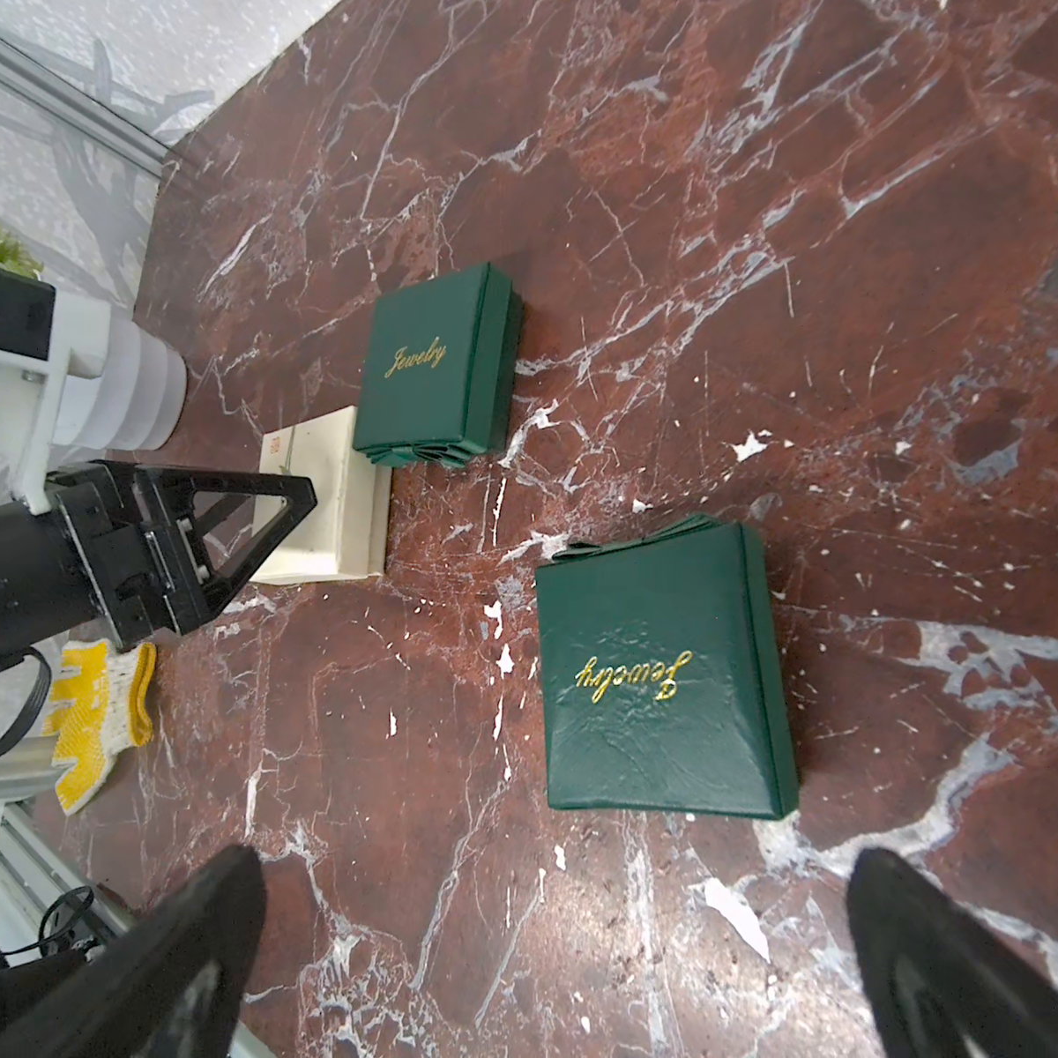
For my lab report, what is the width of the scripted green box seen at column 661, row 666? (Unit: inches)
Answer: I'd estimate 3.3in.
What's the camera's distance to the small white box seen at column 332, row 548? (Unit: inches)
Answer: Its depth is about 12.7in.
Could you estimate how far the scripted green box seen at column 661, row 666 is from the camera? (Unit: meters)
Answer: 0.200m or so.
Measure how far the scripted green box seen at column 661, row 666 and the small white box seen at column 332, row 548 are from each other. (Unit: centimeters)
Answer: Straight line: 19.9cm.
